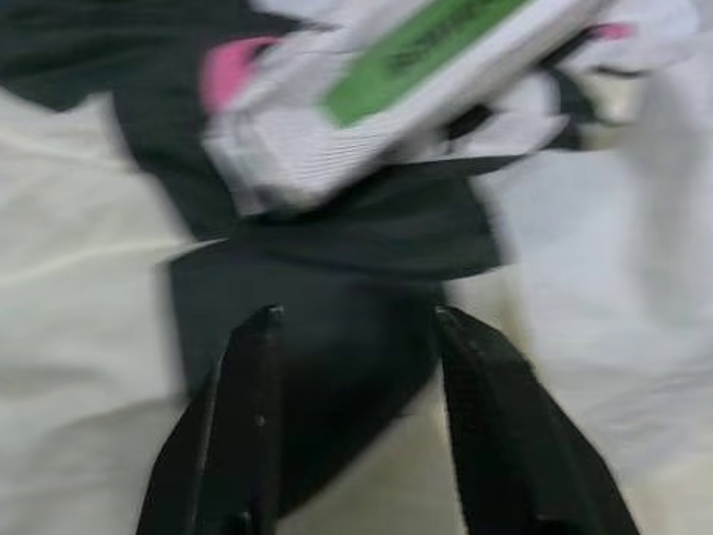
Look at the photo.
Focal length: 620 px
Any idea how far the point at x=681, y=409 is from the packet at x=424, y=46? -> approximately 4.1 inches
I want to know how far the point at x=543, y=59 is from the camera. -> approximately 7.5 inches
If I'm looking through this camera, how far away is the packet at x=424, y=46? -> approximately 6.3 inches
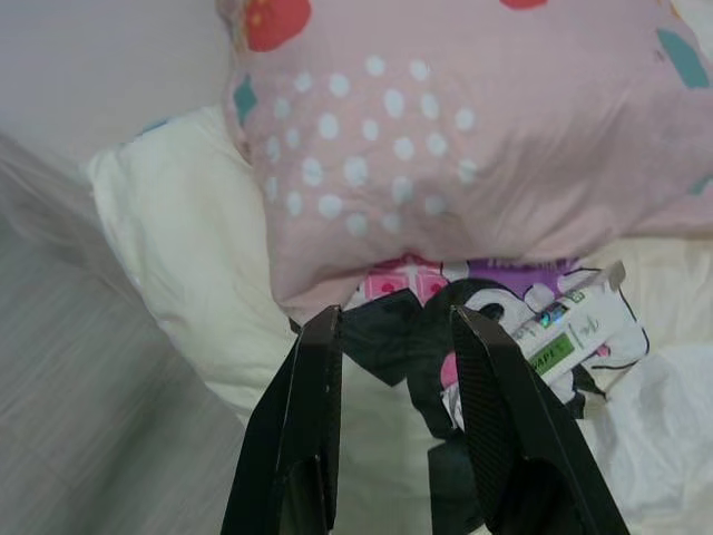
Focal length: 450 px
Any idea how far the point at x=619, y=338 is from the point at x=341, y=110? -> approximately 9.9 inches
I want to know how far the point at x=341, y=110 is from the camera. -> approximately 10.4 inches
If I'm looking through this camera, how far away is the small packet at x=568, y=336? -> approximately 12.4 inches
